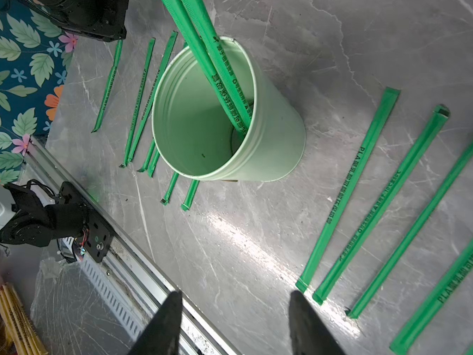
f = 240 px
What's the left-right, up-down, front-back correction to get the jaws on the cup at (281, 138)?
A: right: 4.8 centimeters, up: 1.3 centimeters and forward: 14.6 centimeters
B: left: 4.8 centimeters, up: 1.3 centimeters and forward: 14.6 centimeters
Answer: A: right: 4.8 centimeters, up: 1.3 centimeters and forward: 14.6 centimeters
